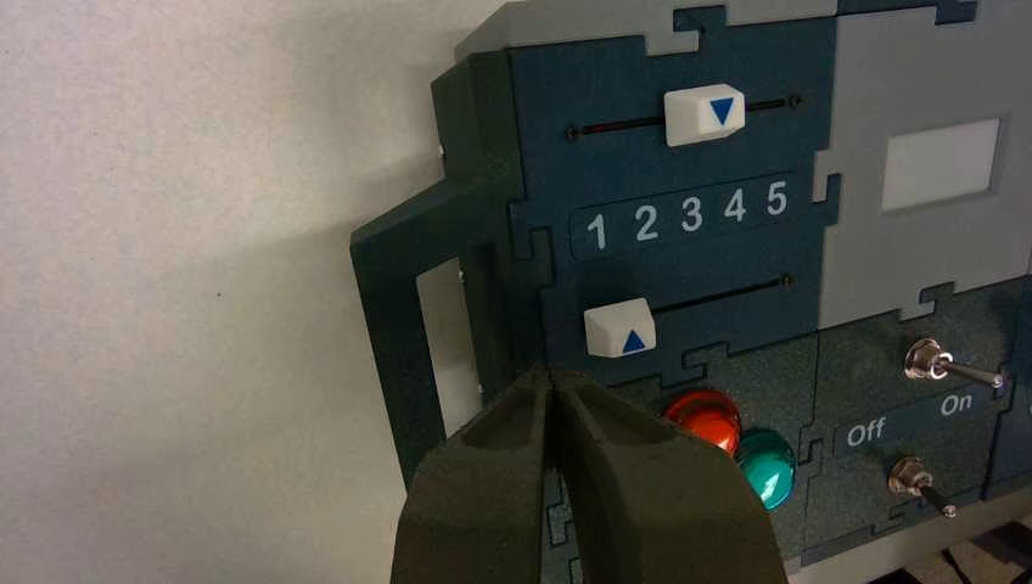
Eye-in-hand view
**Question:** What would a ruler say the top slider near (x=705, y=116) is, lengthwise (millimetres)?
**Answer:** 20

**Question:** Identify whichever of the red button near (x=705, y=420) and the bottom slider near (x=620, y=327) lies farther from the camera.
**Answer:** red button

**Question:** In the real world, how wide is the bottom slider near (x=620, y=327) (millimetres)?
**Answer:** 20

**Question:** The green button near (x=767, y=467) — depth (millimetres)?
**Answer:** 182

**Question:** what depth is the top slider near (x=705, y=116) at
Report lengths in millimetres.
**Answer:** 131

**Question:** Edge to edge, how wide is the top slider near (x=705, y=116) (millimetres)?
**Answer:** 14

